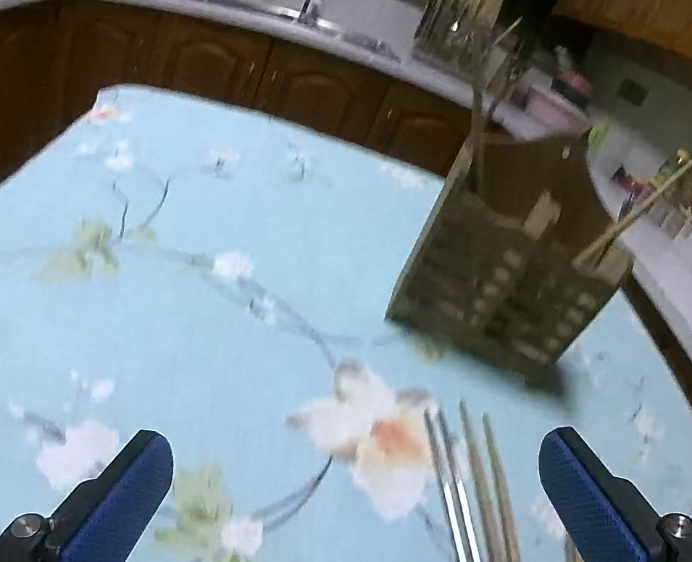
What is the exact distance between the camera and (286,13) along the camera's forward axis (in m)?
1.444

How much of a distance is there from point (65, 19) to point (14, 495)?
1425 mm

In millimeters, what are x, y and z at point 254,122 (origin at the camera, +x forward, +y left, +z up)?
(555, 120, 208)

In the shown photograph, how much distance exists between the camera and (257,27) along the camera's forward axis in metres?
1.083

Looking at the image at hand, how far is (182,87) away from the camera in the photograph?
3.867 feet

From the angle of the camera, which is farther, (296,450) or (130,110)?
(130,110)

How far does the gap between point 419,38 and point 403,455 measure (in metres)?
1.567

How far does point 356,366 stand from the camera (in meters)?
0.293

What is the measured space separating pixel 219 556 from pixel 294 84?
4.068 ft

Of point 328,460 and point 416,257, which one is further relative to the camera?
point 416,257

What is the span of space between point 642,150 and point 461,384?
147.7 cm

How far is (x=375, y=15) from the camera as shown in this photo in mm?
1522

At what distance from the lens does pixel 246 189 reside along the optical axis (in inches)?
16.50

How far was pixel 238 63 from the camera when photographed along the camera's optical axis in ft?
3.768

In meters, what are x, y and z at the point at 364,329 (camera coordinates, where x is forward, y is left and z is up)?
(0.326, -0.013, -0.035)

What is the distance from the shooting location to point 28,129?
3.592 ft

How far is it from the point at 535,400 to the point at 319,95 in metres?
1.114

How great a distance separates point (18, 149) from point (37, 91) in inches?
7.50

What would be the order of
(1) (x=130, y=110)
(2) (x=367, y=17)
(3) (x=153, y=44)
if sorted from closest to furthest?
(1) (x=130, y=110) < (3) (x=153, y=44) < (2) (x=367, y=17)

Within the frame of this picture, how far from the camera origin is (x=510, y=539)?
0.222 meters

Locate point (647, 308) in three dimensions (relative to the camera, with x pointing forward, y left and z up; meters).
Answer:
(0.590, -0.475, -0.037)

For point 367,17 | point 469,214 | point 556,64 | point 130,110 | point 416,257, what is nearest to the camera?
point 469,214

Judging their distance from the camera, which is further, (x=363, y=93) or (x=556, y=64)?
(x=556, y=64)
